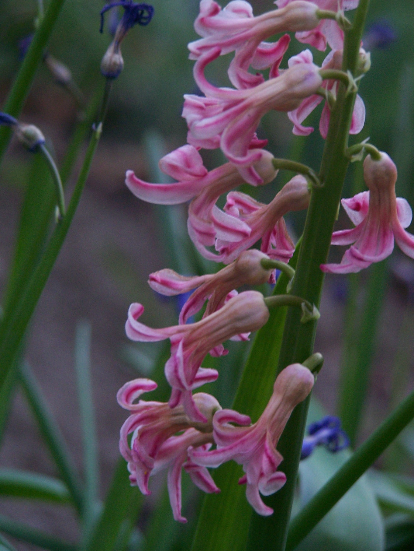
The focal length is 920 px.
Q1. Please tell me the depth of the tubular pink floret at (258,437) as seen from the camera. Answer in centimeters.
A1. It's 16.7 cm away.

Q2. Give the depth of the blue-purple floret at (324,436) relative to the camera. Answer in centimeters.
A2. The blue-purple floret at (324,436) sits about 24.9 cm away.

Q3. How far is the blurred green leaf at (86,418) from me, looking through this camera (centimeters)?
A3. 31.6 cm, roughly.

